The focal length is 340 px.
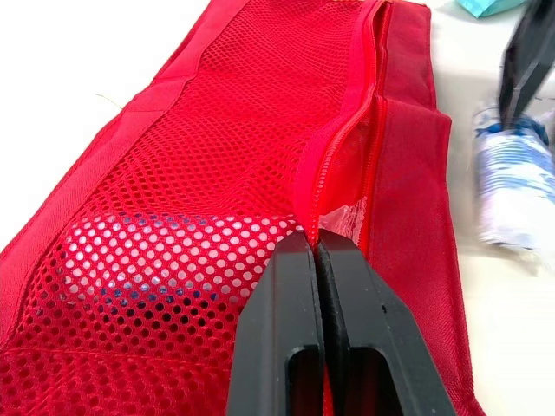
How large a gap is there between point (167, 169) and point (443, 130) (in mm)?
141

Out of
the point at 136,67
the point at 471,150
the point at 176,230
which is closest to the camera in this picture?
the point at 176,230

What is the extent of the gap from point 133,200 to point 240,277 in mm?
54

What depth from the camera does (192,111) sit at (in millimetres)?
164

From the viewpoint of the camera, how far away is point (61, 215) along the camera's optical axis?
129 mm

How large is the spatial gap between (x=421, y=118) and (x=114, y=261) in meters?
0.157

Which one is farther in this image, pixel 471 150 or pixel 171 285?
pixel 471 150

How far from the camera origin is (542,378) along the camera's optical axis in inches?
4.47

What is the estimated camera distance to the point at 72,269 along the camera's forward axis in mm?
109

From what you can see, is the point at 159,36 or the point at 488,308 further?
the point at 159,36

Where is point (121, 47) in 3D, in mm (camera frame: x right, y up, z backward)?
(-121, 127, -261)

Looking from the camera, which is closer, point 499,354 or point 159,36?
point 499,354

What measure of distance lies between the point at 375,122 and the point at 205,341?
0.400 feet

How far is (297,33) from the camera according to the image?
0.208m

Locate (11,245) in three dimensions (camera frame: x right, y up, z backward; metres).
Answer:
(-0.102, -0.014, -0.129)

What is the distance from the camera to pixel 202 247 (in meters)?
0.109

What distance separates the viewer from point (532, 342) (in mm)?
121

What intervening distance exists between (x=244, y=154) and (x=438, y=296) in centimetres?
9.5

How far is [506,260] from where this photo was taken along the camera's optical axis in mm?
141

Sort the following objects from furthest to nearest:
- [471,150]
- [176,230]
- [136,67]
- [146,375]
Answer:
[136,67] → [471,150] → [176,230] → [146,375]

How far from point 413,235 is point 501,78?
0.341ft

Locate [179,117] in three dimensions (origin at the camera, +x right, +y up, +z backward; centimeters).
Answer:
(-4.6, 4.4, -16.0)

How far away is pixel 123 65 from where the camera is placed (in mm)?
244
